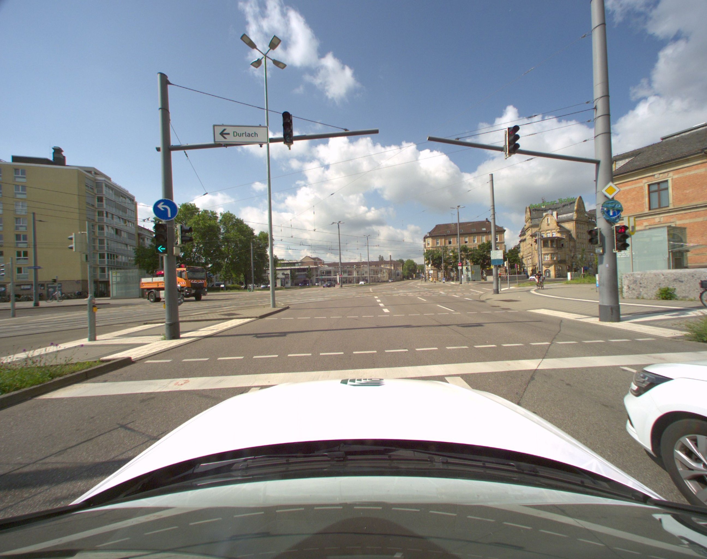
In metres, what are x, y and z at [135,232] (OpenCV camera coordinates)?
(-54.95, -11.00, 65.30)

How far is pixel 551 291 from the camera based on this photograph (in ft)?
68.4

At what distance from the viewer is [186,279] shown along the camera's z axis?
25828 mm

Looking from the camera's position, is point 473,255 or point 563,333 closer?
point 563,333

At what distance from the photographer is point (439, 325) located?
881 cm

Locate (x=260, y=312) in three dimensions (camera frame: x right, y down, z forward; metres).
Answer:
(-4.73, 1.62, 12.71)

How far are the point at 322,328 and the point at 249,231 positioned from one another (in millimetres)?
79344

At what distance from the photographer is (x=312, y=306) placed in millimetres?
16517

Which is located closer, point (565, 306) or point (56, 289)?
point (565, 306)

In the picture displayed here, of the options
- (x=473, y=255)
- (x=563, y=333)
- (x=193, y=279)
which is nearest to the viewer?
(x=563, y=333)

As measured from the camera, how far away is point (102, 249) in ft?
168

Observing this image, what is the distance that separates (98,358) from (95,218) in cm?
6489

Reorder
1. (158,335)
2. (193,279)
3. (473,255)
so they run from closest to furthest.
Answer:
1. (158,335)
2. (193,279)
3. (473,255)

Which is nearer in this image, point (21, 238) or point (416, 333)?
point (416, 333)

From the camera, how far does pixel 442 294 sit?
24.4 metres

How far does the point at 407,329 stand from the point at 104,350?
7.95m

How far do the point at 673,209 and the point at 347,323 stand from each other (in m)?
32.3

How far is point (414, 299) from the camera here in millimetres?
19913

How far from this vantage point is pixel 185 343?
6745 millimetres

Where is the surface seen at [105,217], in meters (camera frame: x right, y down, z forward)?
(-51.27, -12.06, 53.65)

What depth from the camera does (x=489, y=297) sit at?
64.7 feet

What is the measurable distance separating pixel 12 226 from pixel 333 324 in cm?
6678

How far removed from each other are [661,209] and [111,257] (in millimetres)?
82314
